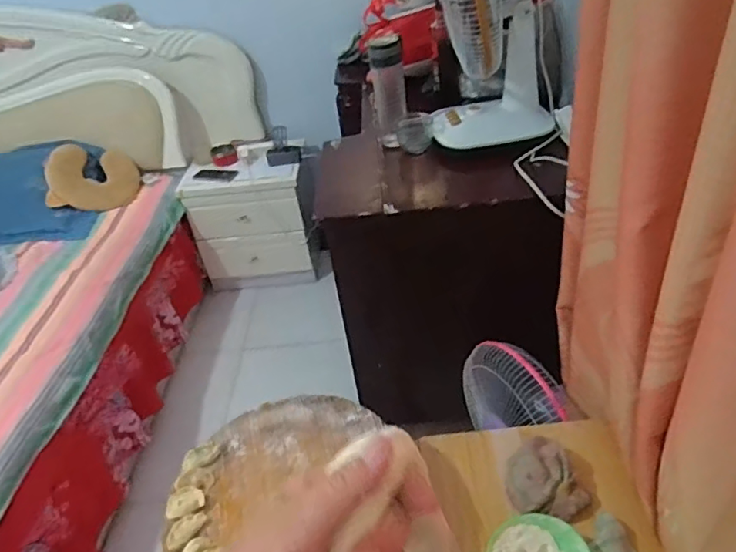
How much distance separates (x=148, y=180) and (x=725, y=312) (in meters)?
2.10

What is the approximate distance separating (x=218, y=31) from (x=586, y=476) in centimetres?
203.5

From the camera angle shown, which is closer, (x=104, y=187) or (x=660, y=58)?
(x=660, y=58)

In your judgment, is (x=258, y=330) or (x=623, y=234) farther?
(x=258, y=330)

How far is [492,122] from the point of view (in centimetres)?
130.0

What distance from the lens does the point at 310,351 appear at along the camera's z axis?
74.47 inches

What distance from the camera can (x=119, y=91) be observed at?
7.263ft

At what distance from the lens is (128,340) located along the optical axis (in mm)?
1702

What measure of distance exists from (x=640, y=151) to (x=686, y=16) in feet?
0.49

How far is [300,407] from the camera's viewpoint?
3.226 ft

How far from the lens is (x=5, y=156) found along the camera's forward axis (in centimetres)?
214.2

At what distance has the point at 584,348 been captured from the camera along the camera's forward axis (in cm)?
101.8

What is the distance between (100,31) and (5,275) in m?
1.03

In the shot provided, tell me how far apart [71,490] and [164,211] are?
1.03 metres

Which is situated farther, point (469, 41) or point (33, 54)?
point (33, 54)

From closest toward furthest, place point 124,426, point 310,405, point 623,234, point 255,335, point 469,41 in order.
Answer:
point 623,234 → point 310,405 → point 469,41 → point 124,426 → point 255,335

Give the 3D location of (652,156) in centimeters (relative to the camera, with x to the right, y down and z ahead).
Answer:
(31.3, -13.1, 59.6)

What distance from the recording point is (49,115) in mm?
2274

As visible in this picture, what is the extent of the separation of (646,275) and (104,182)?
1.98m

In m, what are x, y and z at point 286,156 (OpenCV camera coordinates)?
(-0.320, -0.472, 2.194)

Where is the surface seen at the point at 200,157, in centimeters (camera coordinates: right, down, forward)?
(-65.3, -46.3, 219.7)

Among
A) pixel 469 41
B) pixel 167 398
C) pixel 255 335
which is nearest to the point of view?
pixel 469 41

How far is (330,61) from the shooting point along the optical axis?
7.023 ft
